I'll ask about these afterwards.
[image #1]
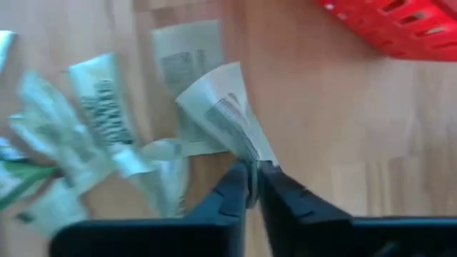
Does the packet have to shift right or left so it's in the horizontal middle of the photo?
Right.
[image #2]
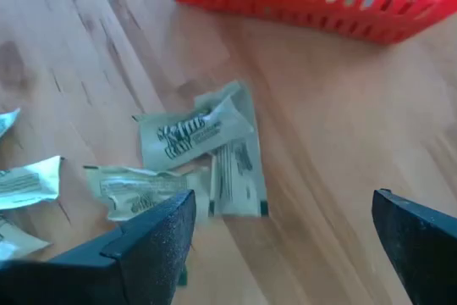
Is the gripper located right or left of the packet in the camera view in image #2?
Right.
